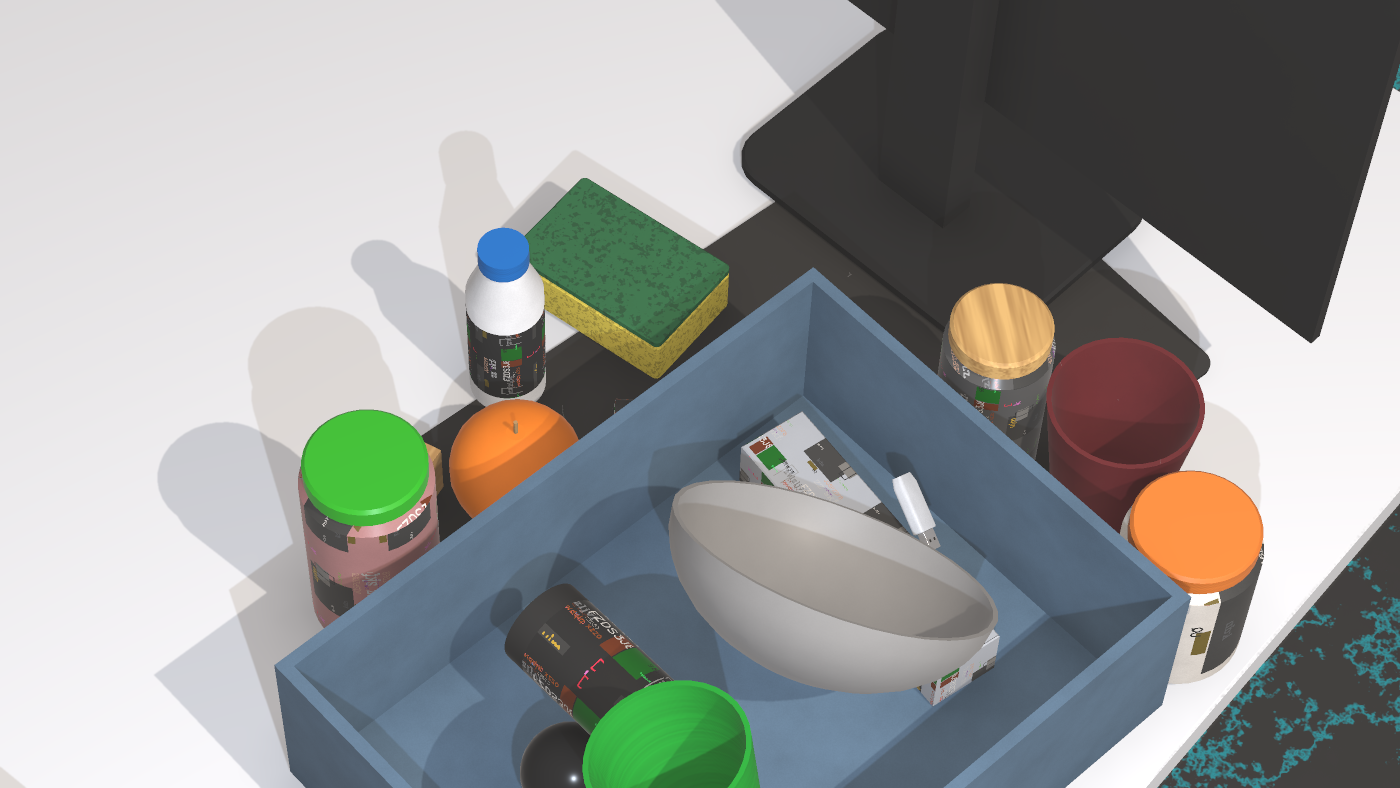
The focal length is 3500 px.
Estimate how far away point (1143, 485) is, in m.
2.005
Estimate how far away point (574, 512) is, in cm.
200.2
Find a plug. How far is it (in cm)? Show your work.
Position in the image: (915, 509)
Opposite edges: (901, 475), (932, 547)
Span in pixels = sqrt((932 - 901)**2 + (547 - 475)**2) = 78 px
Real span ~ 4.5 cm
Distance from the camera = focal length * real span / span in pixels = 3500 * 4.5 / 78 = 201.9 cm
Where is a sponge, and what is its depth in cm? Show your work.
Position in the image: (625, 277)
Opposite edges: (537, 224), (703, 329)
Span in pixels = sqrt((703 - 537)**2 + (329 - 224)**2) = 196 px
Real span ~ 12.1 cm
Distance from the camera = focal length * real span / span in pixels = 3500 * 12.1 / 196 = 216.1 cm
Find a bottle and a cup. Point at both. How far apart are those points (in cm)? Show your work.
Bottle: pixel (505, 321), depth ~ 204.0 cm
Cup: pixel (1120, 421), depth ~ 208.2 cm
Offset in the image plane ~ 36.8 cm
Depth offset = 208.2 - 204.0 = 4.2 cm
Total distance = sqrt(offset in the image plane**2 + depth offset**2) = sqrt(36.8**2 + 4.2**2) = 37.0 cm
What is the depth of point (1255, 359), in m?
2.156
